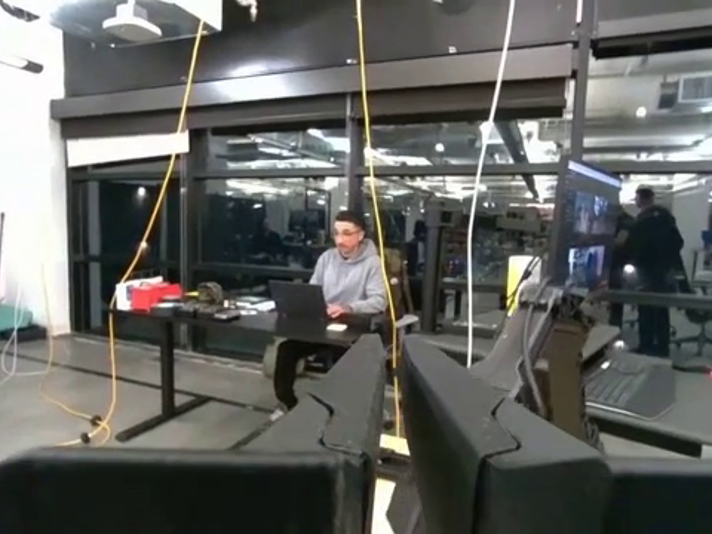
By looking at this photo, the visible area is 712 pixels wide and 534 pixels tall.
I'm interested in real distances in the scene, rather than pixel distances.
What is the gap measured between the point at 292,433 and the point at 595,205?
1387 millimetres

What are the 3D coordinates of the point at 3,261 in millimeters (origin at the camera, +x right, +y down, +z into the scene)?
(-3269, -48, 4329)

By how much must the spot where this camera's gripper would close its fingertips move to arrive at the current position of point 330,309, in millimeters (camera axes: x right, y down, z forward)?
(-144, 200, 2384)

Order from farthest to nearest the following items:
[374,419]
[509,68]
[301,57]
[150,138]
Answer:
[150,138] > [301,57] > [509,68] > [374,419]

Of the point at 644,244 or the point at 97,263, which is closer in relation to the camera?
the point at 644,244

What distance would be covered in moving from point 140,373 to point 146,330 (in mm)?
774

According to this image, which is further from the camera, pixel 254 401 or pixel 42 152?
pixel 42 152

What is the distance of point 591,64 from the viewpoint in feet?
9.908

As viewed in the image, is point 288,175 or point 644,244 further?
point 288,175

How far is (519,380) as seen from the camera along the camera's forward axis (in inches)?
20.65

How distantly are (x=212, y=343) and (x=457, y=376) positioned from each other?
4.353 meters

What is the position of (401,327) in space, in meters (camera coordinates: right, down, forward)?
(0.262, 0.353, 2.825)

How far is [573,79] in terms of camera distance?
9.478 feet

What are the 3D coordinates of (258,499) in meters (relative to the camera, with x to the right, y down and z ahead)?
(-0.007, 0.017, 0.035)

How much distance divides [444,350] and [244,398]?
245.1cm

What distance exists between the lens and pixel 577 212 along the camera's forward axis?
1.178 metres

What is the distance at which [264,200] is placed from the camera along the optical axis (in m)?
3.921

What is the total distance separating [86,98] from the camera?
4.205 meters

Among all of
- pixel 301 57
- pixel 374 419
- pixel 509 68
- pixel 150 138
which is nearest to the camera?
pixel 374 419

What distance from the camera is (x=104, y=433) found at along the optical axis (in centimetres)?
278.5

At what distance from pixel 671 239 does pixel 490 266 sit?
111.7 cm

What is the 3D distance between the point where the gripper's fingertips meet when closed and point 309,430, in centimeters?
4.9

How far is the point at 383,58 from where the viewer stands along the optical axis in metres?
3.233

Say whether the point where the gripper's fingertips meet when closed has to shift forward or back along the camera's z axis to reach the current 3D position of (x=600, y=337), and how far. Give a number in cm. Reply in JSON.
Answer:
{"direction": "forward", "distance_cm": 128.6}

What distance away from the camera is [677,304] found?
10.044 feet

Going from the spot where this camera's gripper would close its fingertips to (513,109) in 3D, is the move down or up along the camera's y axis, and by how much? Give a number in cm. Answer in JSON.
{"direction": "up", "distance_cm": 102.5}

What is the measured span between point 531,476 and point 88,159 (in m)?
5.126
